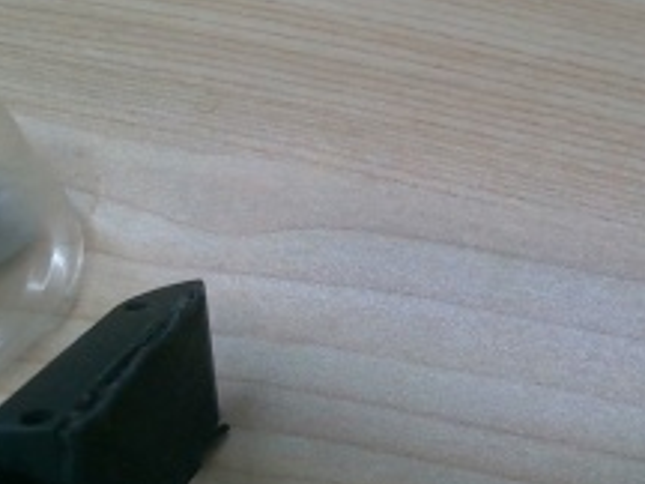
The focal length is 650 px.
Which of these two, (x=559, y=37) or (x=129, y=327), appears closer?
(x=129, y=327)

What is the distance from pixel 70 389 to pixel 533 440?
6.5cm

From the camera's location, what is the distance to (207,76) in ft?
0.465

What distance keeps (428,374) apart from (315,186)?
42 mm

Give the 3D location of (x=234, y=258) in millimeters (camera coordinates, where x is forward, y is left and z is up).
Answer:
(118, 15, -3)

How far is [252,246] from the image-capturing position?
11.9cm

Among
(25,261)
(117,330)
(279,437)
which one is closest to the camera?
(117,330)

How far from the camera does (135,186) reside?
0.423 ft

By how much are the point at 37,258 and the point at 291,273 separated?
4.4 centimetres

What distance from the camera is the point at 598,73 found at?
0.424 feet

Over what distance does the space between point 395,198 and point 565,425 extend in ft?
0.164

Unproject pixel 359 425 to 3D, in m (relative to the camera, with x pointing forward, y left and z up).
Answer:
(0.099, -0.006, -0.028)

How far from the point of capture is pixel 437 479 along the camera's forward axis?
9.4 centimetres

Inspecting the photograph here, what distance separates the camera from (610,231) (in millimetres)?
110

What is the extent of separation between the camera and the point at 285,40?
5.69 inches

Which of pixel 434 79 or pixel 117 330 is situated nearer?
pixel 117 330

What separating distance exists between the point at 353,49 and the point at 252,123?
0.028m

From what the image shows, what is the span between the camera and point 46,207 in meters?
0.126

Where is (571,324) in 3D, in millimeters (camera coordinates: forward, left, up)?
(103, -41, -14)

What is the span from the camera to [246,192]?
125 mm

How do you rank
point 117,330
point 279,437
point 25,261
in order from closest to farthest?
point 117,330 → point 279,437 → point 25,261

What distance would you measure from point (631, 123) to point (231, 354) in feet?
0.286

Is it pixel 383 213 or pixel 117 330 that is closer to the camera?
pixel 117 330
